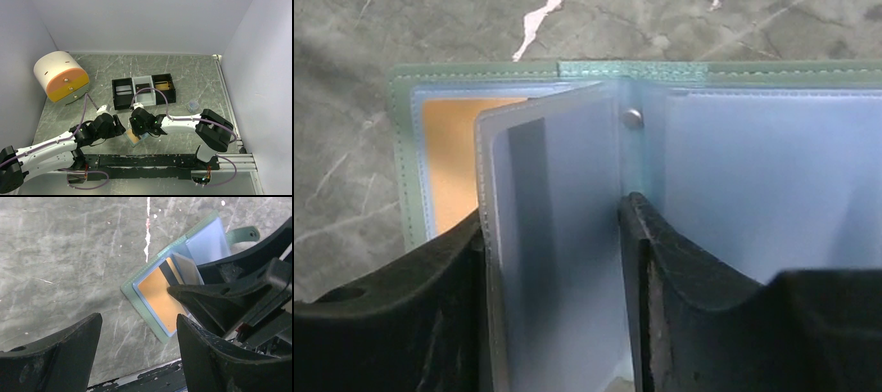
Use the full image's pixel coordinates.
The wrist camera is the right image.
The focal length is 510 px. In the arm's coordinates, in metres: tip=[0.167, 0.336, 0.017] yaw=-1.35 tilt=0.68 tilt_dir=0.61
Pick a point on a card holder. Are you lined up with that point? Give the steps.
Card holder: pixel (785, 170)
Going straight down, the gripper lands at: (578, 197)
Error right in the picture ≈ 0.055 m
Error up in the picture ≈ 0.014 m
Picture right, in the arm's axes = (cos(yaw), sin(yaw)) = (cos(-1.35), sin(-1.35)) = (0.219, -0.976)
Picture up, in the arm's axes = (-sin(yaw), cos(yaw)) = (0.976, 0.219)
Move = error right × picture right + error up × picture up = 0.055 × (0.219, -0.976) + 0.014 × (0.976, 0.219) = (0.026, -0.051) m
New position = tip + move = (0.167, 0.336) + (0.026, -0.051) = (0.193, 0.285) m
Distance to move = √(0.026² + (-0.051)²) = 0.057 m
Lined up (within 0.02 m)? 0.057 ≥ 0.02, so no
